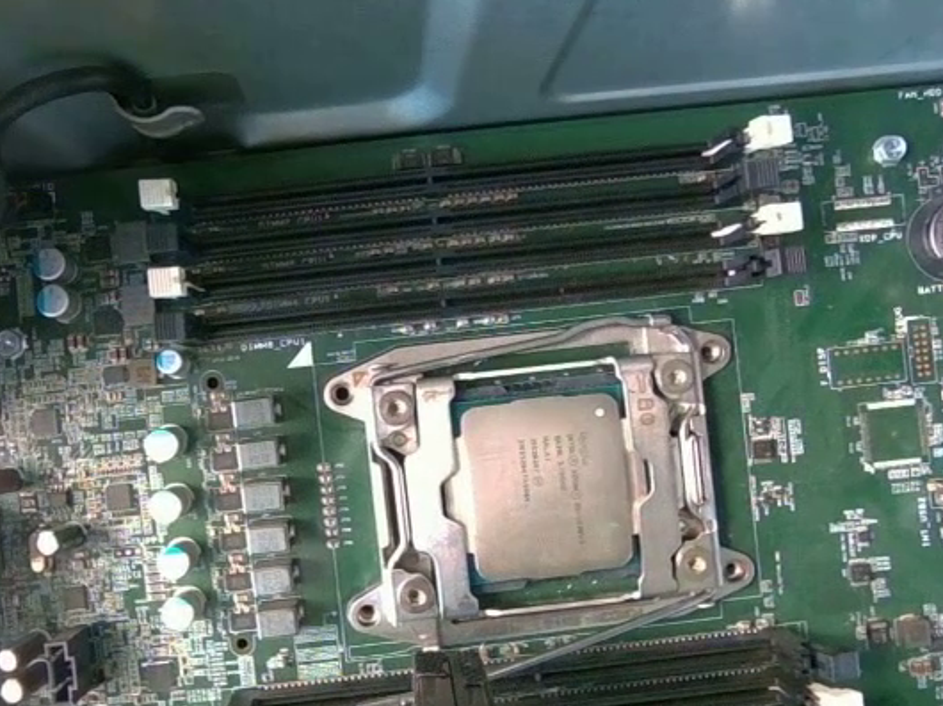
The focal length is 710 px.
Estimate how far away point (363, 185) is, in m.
0.174
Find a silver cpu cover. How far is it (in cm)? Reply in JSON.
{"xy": [577, 475], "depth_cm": 17.0}
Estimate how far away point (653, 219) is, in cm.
17.6
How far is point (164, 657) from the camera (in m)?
0.177
